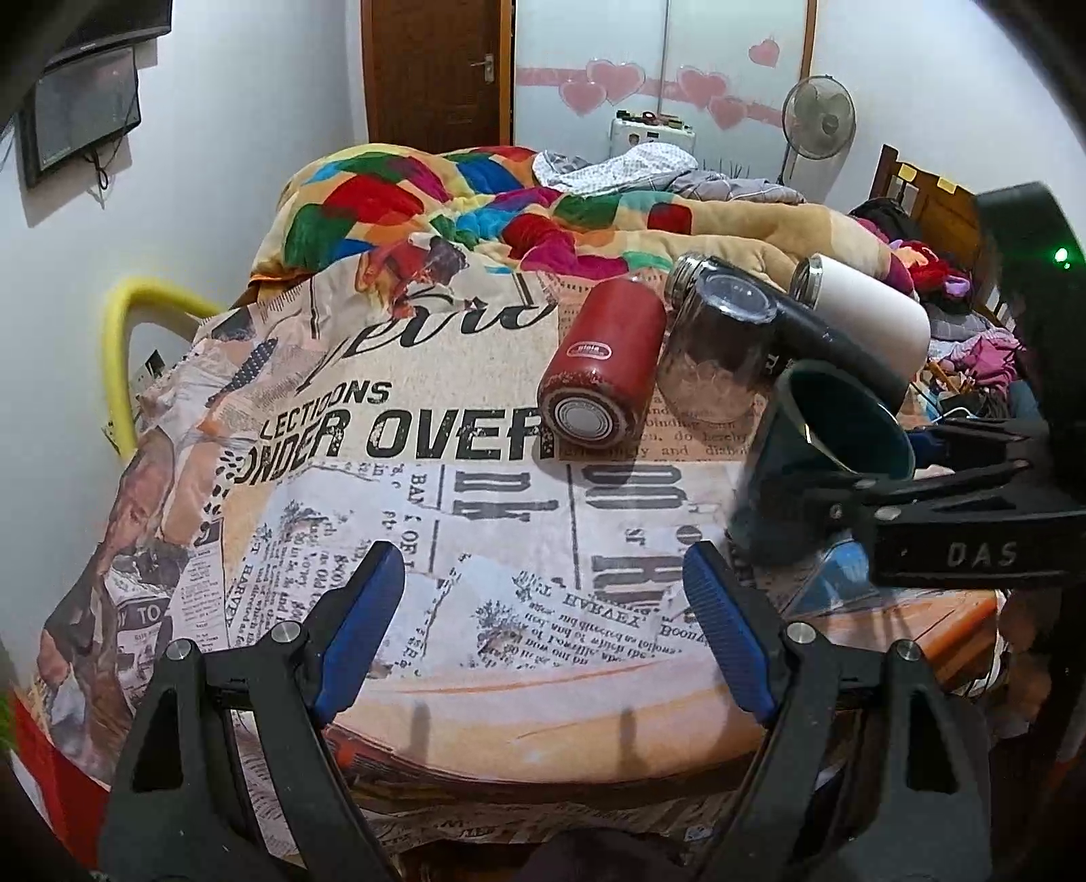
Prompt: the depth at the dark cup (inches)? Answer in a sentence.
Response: From the viewpoint of this photo, the dark cup is 7 inches away.

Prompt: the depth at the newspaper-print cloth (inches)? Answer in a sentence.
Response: From the viewpoint of this photo, the newspaper-print cloth is 7 inches away.

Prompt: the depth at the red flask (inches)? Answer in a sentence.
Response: From the viewpoint of this photo, the red flask is 8 inches away.

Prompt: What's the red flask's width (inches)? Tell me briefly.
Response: The estimated width of the red flask is 2 inches.

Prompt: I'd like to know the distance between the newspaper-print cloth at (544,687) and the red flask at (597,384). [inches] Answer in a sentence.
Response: The estimated distance from the red flask at (597,384) to the newspaper-print cloth at (544,687) is 6 inches.

